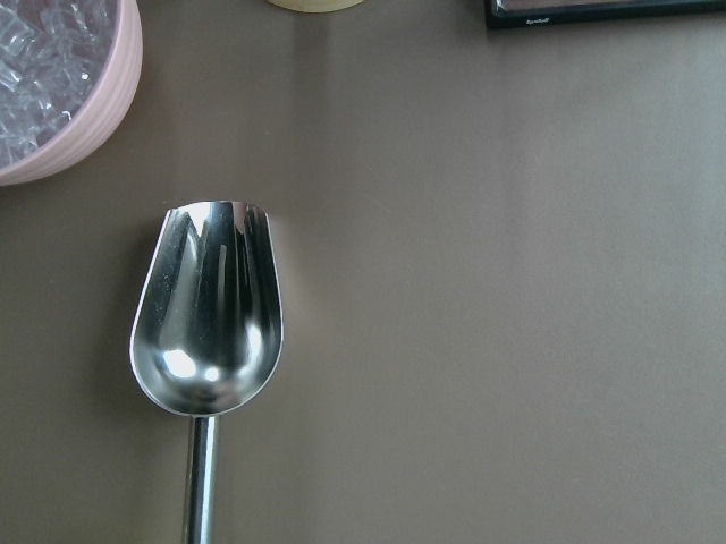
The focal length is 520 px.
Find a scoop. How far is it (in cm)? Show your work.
Location: (208, 323)
Endpoints: (130, 350), (264, 385)
Span in the image = √((264 - 130)² + (385 - 350)²) = 138 px
Physical span ≈ 8.9 cm
Distance = focal length × physical span / span in the image = 520 × 8.9 / 138 = 33.5 cm
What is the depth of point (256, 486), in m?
0.366
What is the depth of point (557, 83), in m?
0.374
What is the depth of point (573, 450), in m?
0.360
